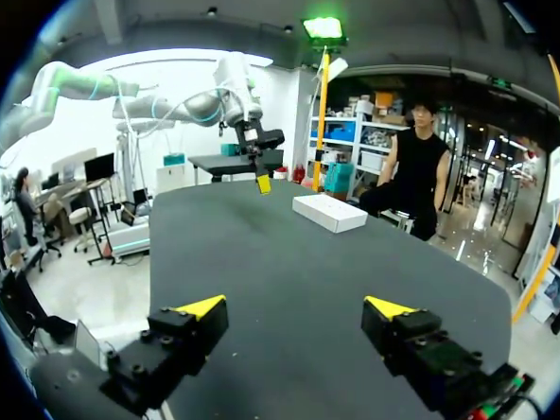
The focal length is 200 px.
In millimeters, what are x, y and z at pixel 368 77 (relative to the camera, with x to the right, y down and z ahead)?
(1521, -2428, 2706)

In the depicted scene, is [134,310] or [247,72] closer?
[247,72]

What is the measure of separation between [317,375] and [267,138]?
1.521 ft

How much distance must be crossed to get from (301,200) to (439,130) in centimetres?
286.2

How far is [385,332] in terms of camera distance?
0.07m

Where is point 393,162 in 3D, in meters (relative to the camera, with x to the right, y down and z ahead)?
(0.889, -0.396, 1.362)

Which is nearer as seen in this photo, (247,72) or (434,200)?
(247,72)

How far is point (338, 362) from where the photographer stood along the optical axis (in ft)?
0.59

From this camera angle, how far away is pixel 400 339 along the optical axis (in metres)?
0.06

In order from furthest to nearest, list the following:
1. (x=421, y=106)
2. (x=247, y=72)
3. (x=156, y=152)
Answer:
(x=156, y=152), (x=421, y=106), (x=247, y=72)

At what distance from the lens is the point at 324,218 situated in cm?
54.7

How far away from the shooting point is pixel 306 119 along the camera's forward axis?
371.3 cm

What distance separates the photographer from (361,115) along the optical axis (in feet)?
8.41

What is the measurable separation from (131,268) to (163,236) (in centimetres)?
143.0

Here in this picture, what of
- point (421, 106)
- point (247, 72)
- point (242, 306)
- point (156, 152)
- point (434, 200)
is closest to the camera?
point (242, 306)

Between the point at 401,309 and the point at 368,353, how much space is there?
0.606ft

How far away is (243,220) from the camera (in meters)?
0.57

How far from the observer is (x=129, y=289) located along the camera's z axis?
3.626 feet

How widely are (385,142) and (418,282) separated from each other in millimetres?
2627

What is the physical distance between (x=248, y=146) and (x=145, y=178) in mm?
2992

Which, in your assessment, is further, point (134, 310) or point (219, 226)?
point (134, 310)

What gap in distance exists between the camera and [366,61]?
7.792 feet

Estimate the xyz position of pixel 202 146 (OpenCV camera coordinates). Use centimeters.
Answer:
(-125.4, -104.4, 293.0)
